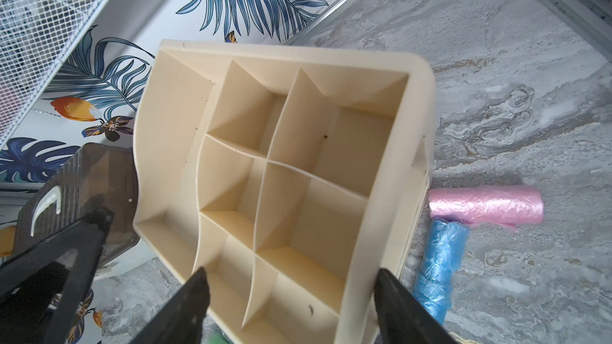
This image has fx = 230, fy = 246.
[request] In the camera image, if the gripper moves a little to the left, is it moving away from or toward the pink roll located at column 507, row 206?
[reply] away from
[request] If this photo were flipped horizontally, would the pink roll located at column 507, row 206 appear on the right or left side of the gripper?
[reply] left
